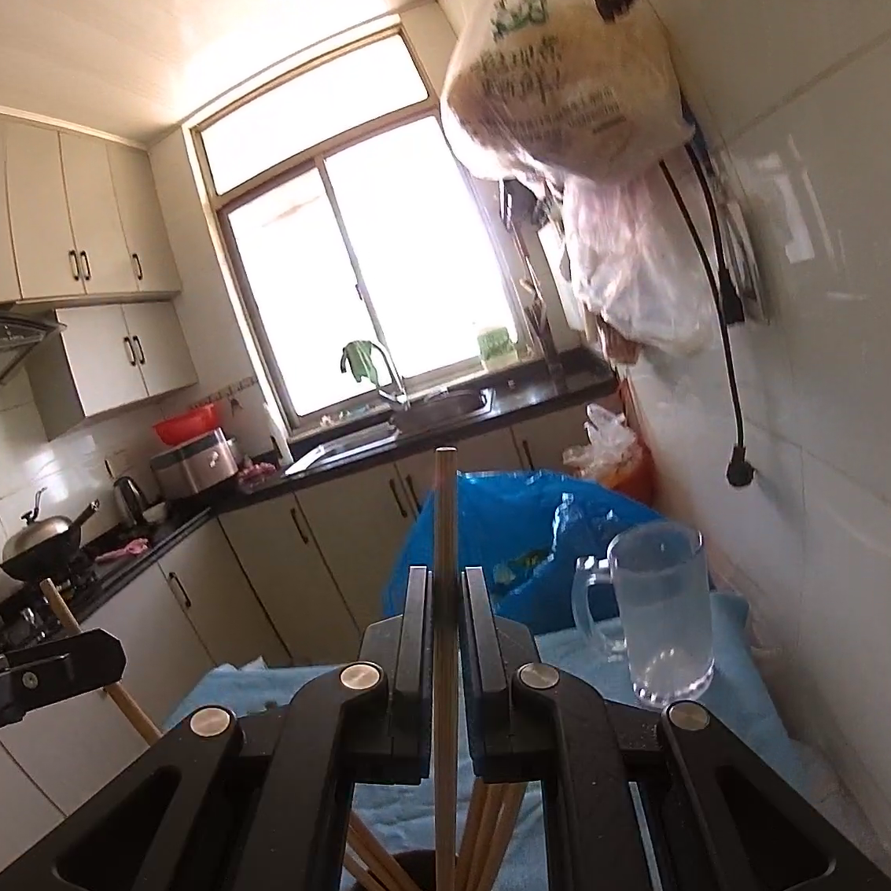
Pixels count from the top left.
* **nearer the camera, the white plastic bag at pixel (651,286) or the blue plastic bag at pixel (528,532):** the white plastic bag
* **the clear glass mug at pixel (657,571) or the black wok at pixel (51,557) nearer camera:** the clear glass mug
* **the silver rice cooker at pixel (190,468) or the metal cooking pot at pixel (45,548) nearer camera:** the metal cooking pot
